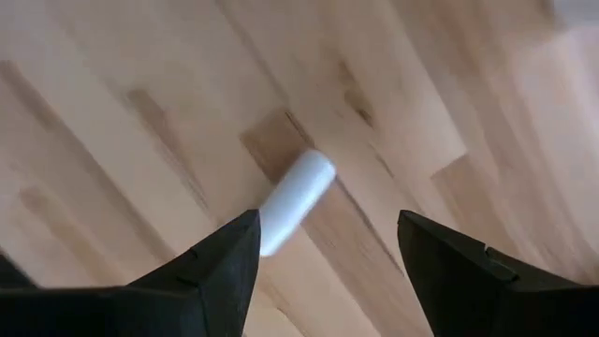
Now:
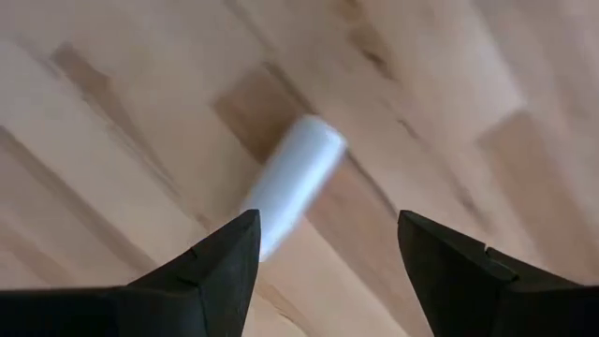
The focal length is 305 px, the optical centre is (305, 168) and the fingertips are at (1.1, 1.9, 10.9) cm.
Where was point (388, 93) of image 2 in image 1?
[370, 137]
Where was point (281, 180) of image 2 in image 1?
[288, 196]
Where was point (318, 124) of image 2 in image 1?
[318, 156]
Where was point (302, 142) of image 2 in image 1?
[305, 169]
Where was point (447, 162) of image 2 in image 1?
[411, 192]
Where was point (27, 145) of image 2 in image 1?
[94, 156]
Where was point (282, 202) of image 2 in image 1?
[285, 213]
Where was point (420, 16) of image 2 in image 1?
[393, 82]
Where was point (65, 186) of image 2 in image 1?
[118, 191]
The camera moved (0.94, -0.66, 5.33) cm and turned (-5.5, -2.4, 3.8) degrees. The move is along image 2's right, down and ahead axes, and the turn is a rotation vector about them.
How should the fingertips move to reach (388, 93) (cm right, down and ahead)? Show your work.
Match in image 1: (370, 137)
Lens distortion: small
Corrected for the turn = (370, 137) rotated by (5.5, 2.4, -3.8) degrees = (381, 102)
Parallax in y = 102 - 93 = 9 px, too small to triangulate
Estimated depth ≈ 15.7 cm
Right of the camera = (x - centre x) · depth / focal length = (388 - 305) · 15.7 / 305 = 4.3 cm
Down from the camera = (y - centre y) · depth / focal length = (93 - 168) · 15.7 / 305 = -3.9 cm
From the fingertips = (right, down, depth) - fingertips = (4.3, -3.9, 15.7) - (1.1, 1.9, 10.9) = (3.2, -5.8, 4.8) cm
Between the fingers? no
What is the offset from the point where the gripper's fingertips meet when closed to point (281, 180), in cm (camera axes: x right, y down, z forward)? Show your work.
Match in image 1: (288, 196)
Lens distortion: small
Corrected for the turn = (288, 196) rotated by (5.5, 2.4, -3.8) degrees = (302, 167)
Parallax in x = 302 - 281 = 21 px
Pixels from centre = 302 - 305 = -3 px
Depth = (focal length · move right - pixels from centre · move ahead) / parallax = (305 · 0.94 - (-3) · 5.33) / 21 = (286.7 - (-15.99)) / 21 = 302.69 / 21 = 14.4 cm
Right of the camera = (x - centre x) · depth / focal length = (281 - 305) · 14.4 / 305 = -1.1 cm
Down from the camera = (y - centre y) · depth / focal length = (180 - 168) · 14.4 / 305 = 0.6 cm
From the fingertips = (right, down, depth) - fingertips = (-1.1, 0.6, 14.4) - (1.1, 1.9, 10.9) = (-2.2, -1.3, 3.5) cm
Between the fingers? no
